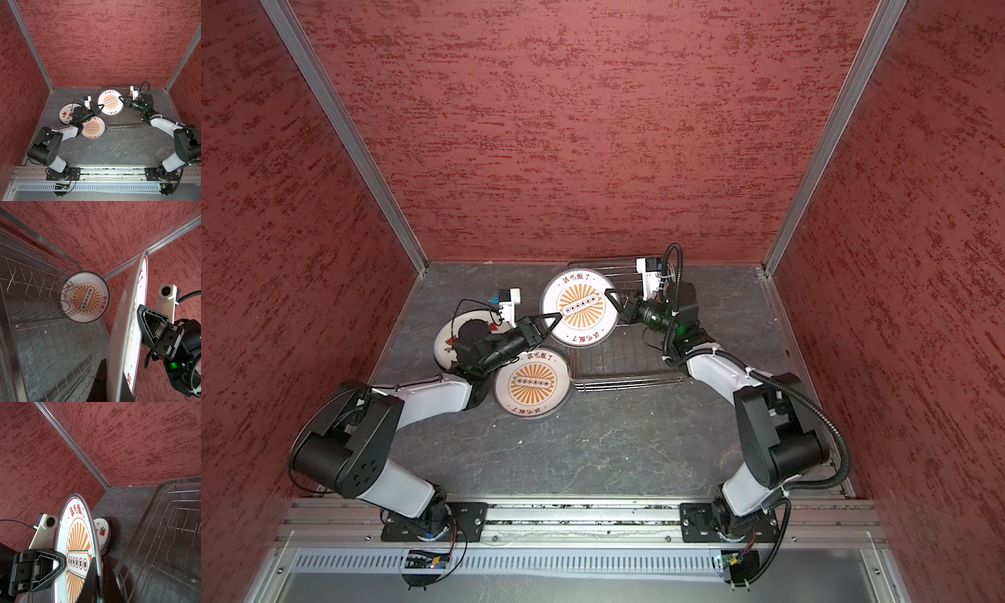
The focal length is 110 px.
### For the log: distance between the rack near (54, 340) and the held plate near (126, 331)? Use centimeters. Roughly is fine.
32

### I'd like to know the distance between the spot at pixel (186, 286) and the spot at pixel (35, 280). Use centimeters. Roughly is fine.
78

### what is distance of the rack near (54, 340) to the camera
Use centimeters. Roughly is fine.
34

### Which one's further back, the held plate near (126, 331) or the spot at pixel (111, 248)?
spot at pixel (111, 248)

